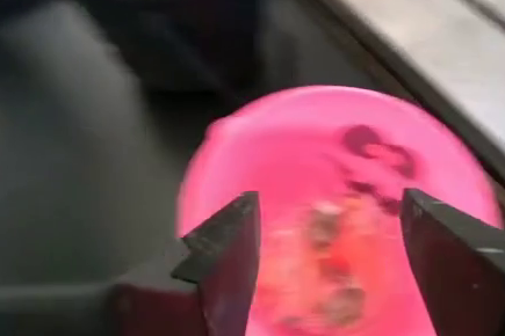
Question: Would moving the gripper 8cm in its pointing direction leave it still before the pink basket at x=330, y=174? (Y/N)
Answer: Y.

Question: left/right distance from the fingertips to the pink basket at x=330, y=174
(in centimetres) Digits only. Positive means right.
Answer: 1.6

